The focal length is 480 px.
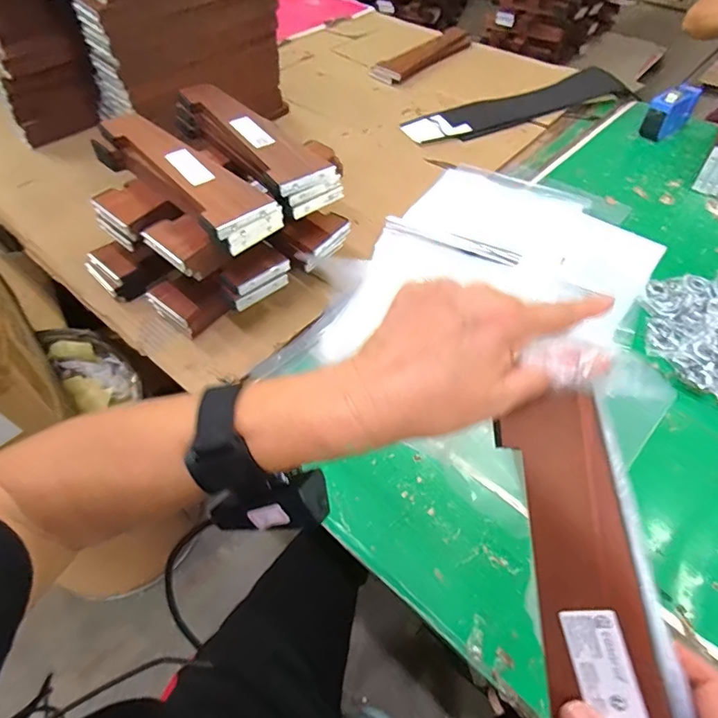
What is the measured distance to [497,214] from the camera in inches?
31.25

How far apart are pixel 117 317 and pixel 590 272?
0.701m

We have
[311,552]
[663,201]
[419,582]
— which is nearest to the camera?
[419,582]

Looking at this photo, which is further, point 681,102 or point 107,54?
point 681,102

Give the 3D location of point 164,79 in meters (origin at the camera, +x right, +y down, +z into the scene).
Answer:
(-0.320, -0.461, 0.784)

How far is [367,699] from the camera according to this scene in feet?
3.019

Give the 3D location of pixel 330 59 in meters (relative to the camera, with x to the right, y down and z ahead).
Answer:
(-0.069, -0.722, 1.148)

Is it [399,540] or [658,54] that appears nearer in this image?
[399,540]

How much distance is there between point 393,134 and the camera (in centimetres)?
97.6

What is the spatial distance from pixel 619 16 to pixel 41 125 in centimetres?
250.4

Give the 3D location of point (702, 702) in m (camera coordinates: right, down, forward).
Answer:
(0.177, 0.177, 0.245)

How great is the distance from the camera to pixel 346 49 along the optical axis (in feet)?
3.847

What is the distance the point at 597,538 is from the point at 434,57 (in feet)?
3.870

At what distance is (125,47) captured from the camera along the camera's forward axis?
2.326 ft

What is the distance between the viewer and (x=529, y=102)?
1014mm

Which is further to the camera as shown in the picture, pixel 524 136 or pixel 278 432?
pixel 524 136

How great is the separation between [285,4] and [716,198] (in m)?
1.213

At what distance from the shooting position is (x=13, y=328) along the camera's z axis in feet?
1.937

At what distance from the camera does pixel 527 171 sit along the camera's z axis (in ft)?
2.927

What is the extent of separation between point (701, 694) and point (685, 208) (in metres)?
0.818

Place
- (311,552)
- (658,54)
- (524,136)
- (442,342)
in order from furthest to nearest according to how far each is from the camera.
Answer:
1. (658,54)
2. (524,136)
3. (311,552)
4. (442,342)

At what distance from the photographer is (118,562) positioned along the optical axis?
95.3 centimetres

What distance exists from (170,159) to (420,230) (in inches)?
14.84
